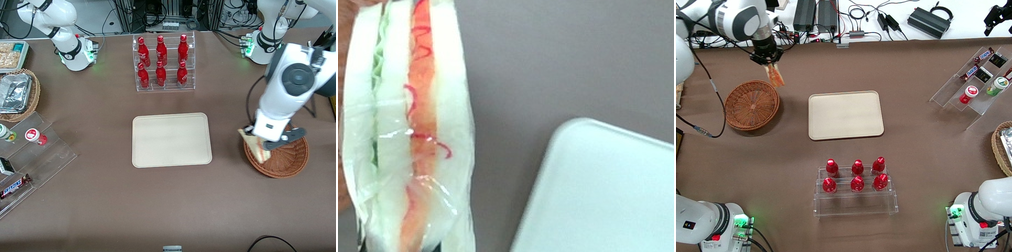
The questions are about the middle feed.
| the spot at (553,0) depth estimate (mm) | 432 |
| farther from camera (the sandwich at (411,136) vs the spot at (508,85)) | spot at (508,85) |
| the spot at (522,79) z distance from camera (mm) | 445 |
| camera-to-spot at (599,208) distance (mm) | 474 |
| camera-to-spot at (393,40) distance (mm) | 165 |
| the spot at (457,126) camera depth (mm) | 148 |
